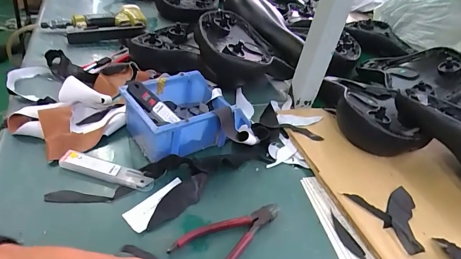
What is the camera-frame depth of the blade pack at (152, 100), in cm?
47.3
